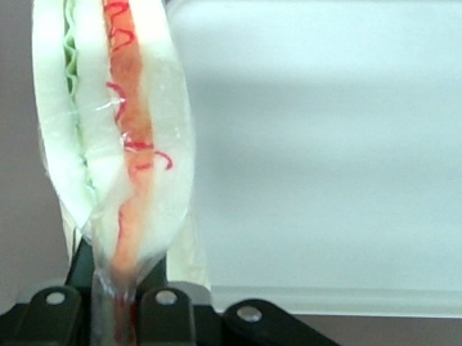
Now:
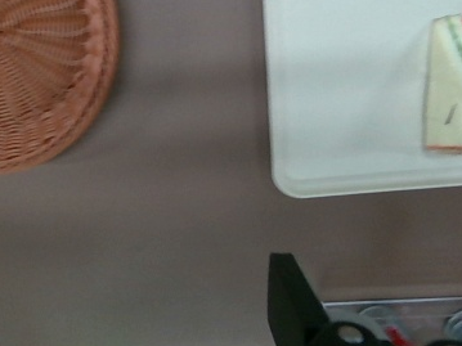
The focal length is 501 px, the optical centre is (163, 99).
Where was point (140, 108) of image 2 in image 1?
out of view
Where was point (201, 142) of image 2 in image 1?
hidden
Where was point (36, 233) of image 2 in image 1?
out of view
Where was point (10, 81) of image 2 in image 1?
out of view
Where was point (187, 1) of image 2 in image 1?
hidden
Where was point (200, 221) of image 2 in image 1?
hidden
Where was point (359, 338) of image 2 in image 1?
on the gripper
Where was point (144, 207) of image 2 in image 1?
out of view
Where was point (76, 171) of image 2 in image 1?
out of view
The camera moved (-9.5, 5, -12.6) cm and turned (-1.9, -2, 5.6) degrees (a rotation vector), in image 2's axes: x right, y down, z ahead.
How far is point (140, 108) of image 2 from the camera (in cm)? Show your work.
Match in image 1: out of view, so can't triangulate
Estimated depth ≈ 54.6 cm
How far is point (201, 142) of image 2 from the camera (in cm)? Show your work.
Match in image 1: hidden, so can't triangulate
Estimated depth ≈ 55.3 cm
